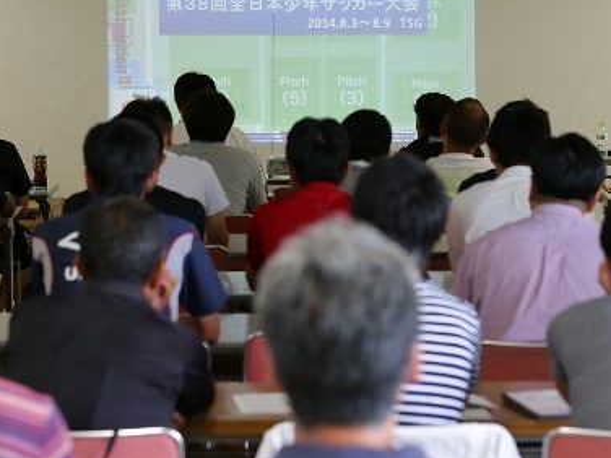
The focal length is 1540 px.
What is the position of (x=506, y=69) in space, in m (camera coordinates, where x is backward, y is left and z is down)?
(-13.36, -1.73, -1.38)

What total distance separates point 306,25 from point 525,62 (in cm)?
194

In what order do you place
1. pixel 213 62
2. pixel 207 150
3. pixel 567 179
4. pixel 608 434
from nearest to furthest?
pixel 608 434 < pixel 567 179 < pixel 207 150 < pixel 213 62

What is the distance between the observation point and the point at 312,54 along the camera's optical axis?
1313 centimetres

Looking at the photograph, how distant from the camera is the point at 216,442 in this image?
3393mm

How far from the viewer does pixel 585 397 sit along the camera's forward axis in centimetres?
314

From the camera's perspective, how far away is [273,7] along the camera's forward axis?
13.0 m

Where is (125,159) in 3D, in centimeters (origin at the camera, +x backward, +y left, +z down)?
(-442, 52, -20)

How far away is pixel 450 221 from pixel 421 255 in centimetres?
233

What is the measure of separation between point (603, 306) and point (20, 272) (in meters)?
5.67

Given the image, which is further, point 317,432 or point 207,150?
point 207,150

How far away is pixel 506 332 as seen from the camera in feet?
14.7

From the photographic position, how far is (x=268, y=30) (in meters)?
13.1

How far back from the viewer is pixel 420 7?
13033 millimetres

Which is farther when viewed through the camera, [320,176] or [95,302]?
[320,176]

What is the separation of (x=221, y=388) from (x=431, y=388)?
612 mm

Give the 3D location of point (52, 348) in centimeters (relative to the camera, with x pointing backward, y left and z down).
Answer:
(-305, 50, 24)

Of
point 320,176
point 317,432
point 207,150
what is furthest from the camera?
point 207,150

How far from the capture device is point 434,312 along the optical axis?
3265 mm

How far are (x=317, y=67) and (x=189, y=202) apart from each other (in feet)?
25.2

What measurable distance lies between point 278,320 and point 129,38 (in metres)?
11.8

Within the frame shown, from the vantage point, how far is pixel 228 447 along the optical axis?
151 inches

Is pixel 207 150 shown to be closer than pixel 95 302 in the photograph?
No
